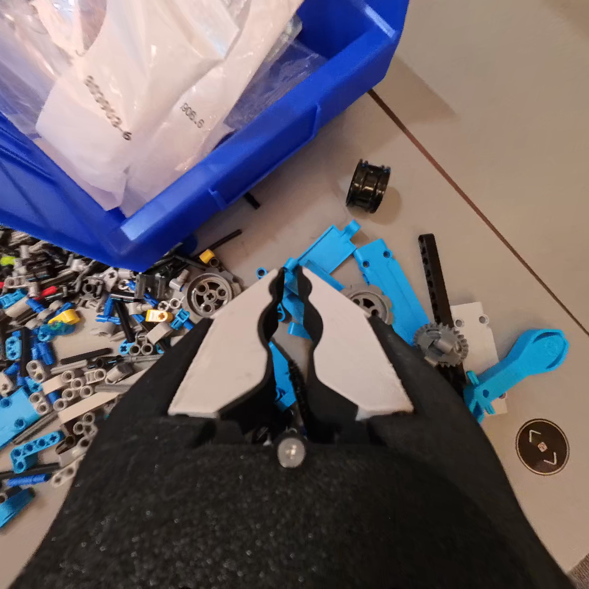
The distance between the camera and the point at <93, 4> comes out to 10.2 cm.
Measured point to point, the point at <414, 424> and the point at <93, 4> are 19.4 cm apart.
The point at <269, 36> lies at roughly 12.6 cm from the camera.
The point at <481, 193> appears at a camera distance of 18.4 cm.
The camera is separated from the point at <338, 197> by 18.4 cm.
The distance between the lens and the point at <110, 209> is 15.4 cm.
